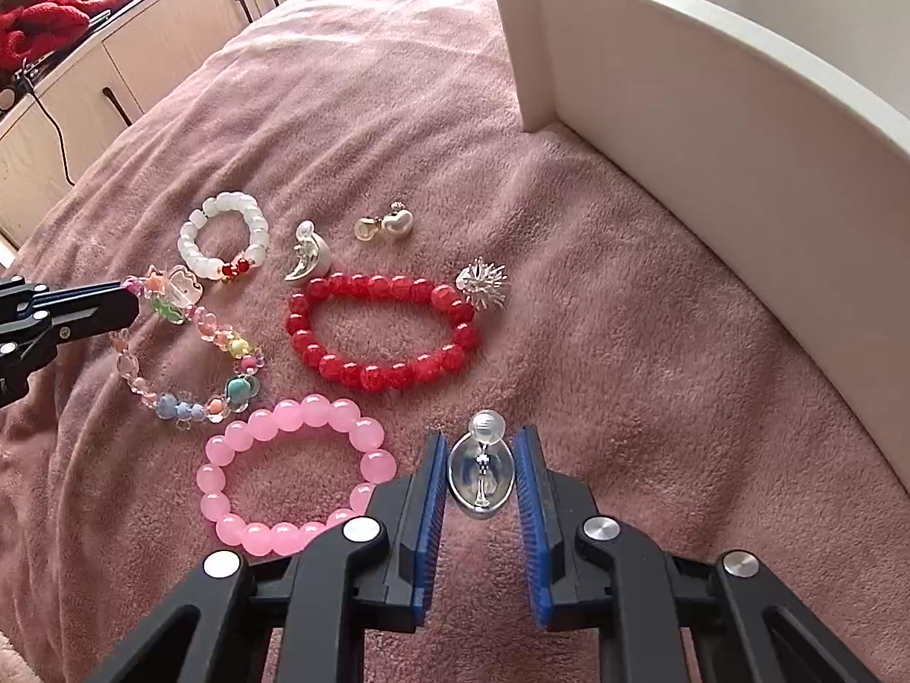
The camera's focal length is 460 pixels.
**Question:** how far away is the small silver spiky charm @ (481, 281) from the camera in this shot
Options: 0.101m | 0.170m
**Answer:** 0.170m

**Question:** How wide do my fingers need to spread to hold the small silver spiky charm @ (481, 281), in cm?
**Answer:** 1.9cm

